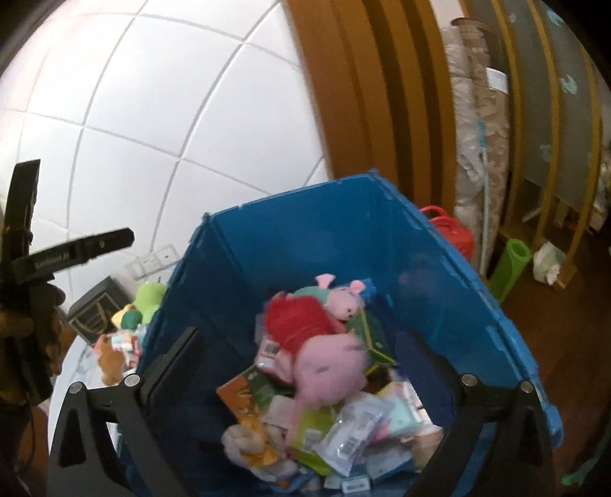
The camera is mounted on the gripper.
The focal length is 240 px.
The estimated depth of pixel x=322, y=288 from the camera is 21.1in.
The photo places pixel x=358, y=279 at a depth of 22.0in.
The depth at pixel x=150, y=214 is 24.7in.
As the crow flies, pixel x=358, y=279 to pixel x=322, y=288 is 3.7in.
